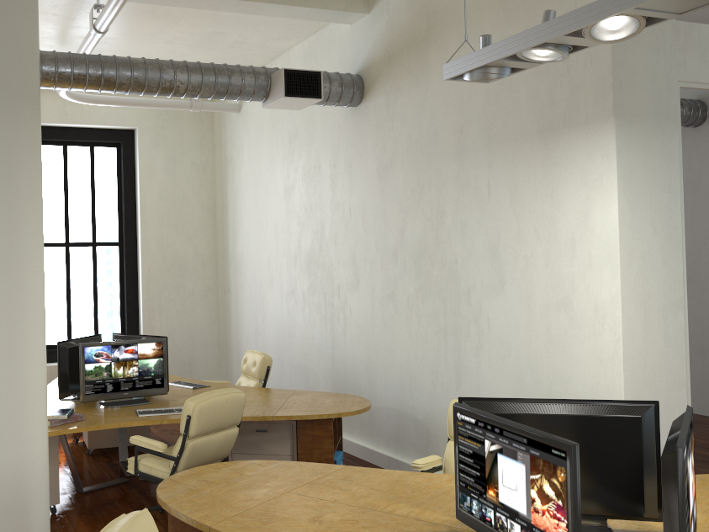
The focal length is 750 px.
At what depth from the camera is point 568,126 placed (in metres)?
5.29

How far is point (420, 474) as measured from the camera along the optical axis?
14.0 feet

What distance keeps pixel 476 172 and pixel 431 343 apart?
1.50 meters

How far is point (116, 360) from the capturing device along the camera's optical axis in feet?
20.4

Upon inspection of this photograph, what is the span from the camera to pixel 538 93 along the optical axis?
5495mm

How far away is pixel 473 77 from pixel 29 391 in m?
2.78

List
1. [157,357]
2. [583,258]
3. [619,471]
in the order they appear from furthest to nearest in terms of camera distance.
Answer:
[157,357] → [583,258] → [619,471]

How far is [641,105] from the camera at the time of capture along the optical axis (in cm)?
510

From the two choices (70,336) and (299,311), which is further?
(70,336)

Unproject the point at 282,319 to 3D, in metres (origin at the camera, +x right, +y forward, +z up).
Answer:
(-0.87, 9.04, -0.65)

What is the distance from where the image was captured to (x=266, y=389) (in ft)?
23.3

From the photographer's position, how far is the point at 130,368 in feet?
20.6

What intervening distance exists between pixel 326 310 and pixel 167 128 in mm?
4192

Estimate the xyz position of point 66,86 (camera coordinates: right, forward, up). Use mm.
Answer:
(-2399, 5955, 1520)

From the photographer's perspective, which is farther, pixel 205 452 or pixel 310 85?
pixel 310 85

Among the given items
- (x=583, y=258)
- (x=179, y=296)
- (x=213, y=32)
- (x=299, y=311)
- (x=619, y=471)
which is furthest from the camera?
(x=179, y=296)

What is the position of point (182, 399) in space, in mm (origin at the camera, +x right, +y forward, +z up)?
(-1517, 6509, -1193)

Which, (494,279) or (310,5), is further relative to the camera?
(310,5)

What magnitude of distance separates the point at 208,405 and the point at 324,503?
167cm

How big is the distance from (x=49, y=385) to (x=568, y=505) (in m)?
5.93

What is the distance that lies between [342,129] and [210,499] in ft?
15.8

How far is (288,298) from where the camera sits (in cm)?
889

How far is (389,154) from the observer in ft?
23.1
